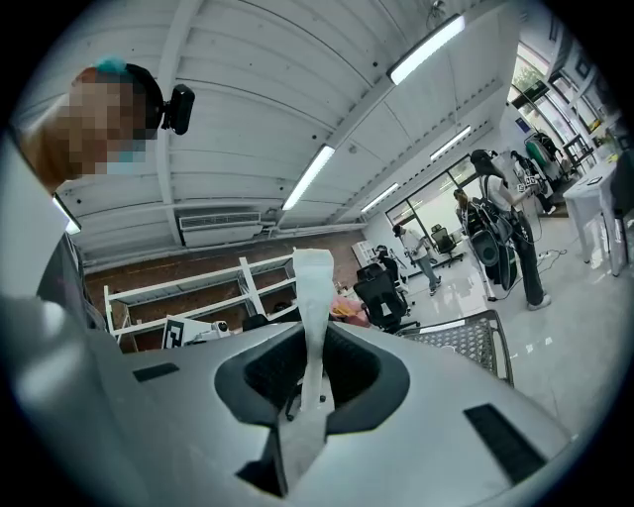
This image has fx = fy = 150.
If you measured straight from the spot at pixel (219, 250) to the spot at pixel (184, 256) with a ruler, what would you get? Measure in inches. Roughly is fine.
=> 25 in
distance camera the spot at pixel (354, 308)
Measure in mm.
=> I'd estimate 2442 mm.
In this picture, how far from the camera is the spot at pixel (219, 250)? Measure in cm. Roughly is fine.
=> It's 251 cm away.
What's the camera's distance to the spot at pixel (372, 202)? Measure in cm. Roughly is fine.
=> Around 368 cm.
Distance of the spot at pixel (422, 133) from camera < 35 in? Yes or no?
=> No
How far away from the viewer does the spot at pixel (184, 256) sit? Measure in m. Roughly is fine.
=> The spot at pixel (184, 256) sits about 2.09 m away.
